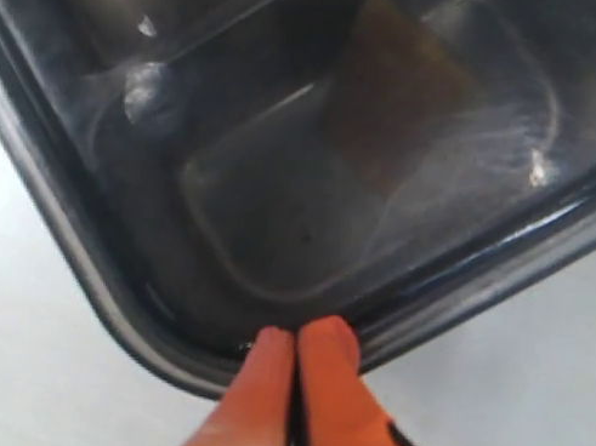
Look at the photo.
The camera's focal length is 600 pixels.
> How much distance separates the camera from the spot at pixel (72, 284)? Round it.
20 centimeters.
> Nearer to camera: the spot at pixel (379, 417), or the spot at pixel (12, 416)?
The spot at pixel (379, 417).
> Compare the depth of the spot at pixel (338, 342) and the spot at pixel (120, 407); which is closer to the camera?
The spot at pixel (338, 342).
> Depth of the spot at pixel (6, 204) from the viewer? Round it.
20 centimeters.
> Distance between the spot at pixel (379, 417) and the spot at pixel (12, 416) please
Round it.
16 centimeters.
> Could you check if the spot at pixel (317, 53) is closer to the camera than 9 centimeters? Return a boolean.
False
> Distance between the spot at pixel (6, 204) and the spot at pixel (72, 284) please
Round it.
3 centimeters.
